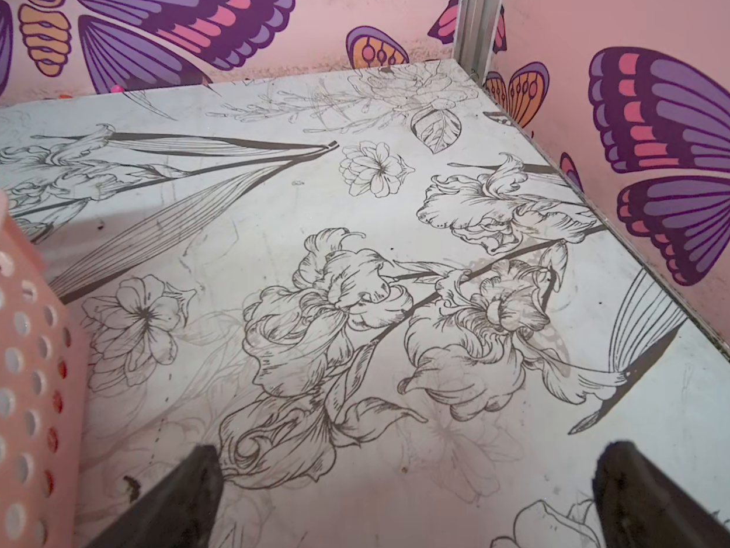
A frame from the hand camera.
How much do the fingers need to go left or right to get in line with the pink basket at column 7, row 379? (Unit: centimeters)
Left: 13 centimeters
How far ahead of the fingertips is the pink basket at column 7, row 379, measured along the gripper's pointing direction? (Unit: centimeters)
3 centimeters
